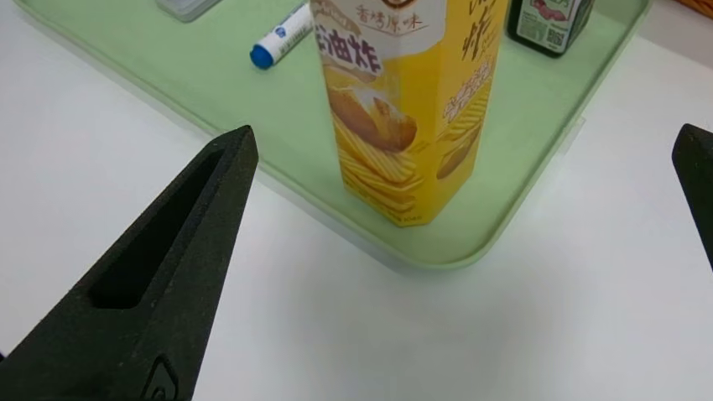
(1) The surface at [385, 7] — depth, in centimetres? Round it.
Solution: 16 cm
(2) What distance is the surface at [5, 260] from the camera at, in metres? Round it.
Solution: 0.31 m
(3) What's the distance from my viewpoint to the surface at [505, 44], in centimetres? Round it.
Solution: 34 cm
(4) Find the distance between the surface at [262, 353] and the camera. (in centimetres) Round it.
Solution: 27 cm
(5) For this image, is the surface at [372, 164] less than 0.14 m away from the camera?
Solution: no
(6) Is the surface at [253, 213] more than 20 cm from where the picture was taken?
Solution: yes
